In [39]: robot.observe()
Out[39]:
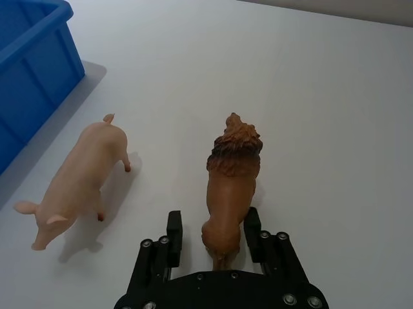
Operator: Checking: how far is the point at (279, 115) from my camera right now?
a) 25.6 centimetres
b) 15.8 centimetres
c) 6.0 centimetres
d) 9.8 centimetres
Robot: a)
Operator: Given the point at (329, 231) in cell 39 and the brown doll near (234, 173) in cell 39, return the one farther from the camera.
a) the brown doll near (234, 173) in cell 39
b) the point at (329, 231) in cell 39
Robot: b)
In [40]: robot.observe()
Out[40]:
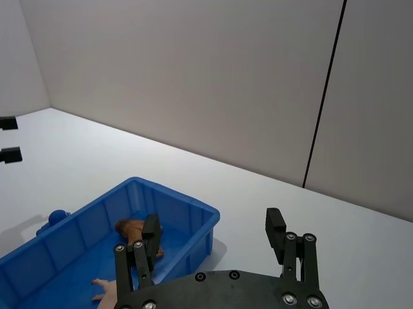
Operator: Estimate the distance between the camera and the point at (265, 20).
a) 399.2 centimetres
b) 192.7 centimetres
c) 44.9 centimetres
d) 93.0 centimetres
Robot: c)
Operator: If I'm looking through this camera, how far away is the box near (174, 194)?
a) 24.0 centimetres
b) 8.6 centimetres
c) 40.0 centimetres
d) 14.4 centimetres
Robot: c)
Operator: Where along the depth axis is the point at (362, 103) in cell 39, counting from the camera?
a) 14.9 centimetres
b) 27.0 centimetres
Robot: b)
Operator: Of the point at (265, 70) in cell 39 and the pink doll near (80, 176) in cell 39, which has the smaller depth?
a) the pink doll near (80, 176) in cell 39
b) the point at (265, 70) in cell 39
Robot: a)
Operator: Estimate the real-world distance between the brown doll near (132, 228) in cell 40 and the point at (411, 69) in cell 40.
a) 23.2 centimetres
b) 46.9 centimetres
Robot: b)
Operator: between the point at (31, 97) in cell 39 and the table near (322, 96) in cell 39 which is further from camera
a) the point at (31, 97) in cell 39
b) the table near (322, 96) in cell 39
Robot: b)
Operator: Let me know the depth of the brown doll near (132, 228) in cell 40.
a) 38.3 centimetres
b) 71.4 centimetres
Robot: a)
